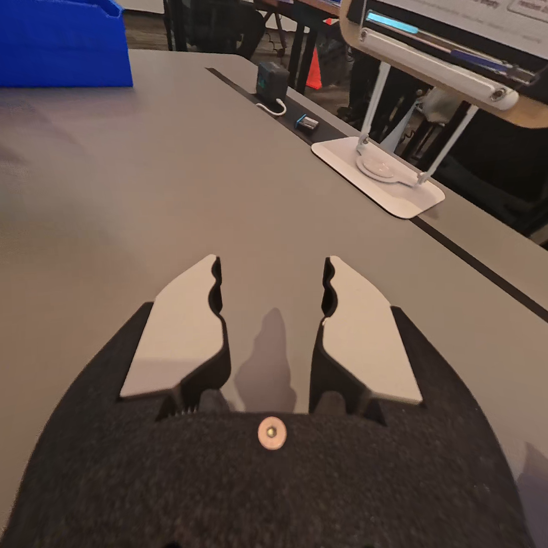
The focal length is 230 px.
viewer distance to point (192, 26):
1785 mm
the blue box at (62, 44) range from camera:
347 mm
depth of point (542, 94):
232 mm
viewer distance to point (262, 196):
321 mm
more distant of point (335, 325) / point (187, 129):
point (187, 129)
